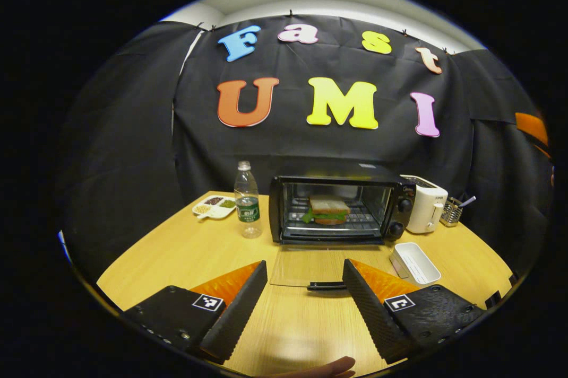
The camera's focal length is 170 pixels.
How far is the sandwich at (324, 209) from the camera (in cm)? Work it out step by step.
True size ≈ 10.3 cm
Opposite edges: (308, 208), (350, 212)
Apparent size = √((350 − 308)² + (212 − 208)²) = 42 px
Depth = focal length × true size ÷ apparent size = 170 × 10.3 ÷ 42 = 41.7 cm
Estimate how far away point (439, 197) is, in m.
0.366
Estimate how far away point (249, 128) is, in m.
0.683
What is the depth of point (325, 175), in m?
0.344
